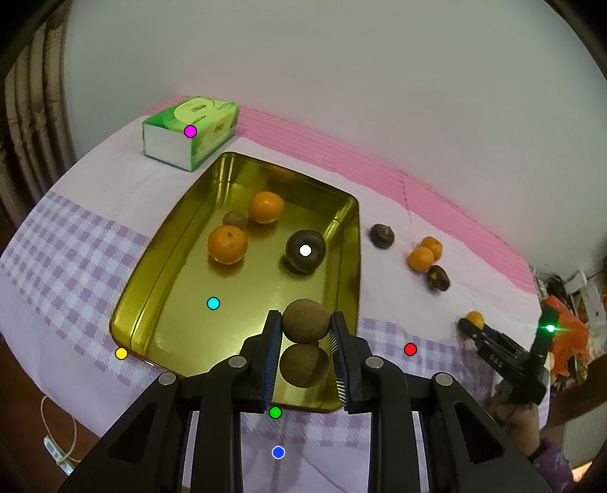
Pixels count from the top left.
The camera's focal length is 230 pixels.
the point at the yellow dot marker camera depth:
5.5 inches
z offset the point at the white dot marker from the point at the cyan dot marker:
1.4 inches
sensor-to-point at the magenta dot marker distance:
9.3 inches
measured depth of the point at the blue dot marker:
5.5 inches
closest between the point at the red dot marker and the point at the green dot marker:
The point at the green dot marker
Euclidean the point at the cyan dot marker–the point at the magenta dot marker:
8.3 inches
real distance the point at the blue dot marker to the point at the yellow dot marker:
6.1 inches
